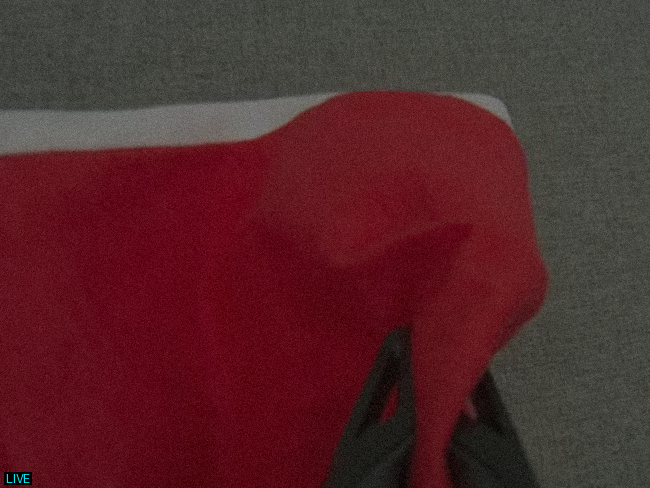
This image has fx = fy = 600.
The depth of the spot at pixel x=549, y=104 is 7.0 inches.
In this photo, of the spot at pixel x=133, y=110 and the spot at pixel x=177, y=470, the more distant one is the spot at pixel x=133, y=110.
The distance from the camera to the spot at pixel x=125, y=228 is 5.7 inches.
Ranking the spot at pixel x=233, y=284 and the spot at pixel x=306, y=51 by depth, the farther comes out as the spot at pixel x=306, y=51.
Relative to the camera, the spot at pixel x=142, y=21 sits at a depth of 6.4 inches.
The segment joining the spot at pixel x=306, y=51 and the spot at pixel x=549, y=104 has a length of 2.9 inches.
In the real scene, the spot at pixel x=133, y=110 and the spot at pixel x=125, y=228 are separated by 1.2 inches, point to point.
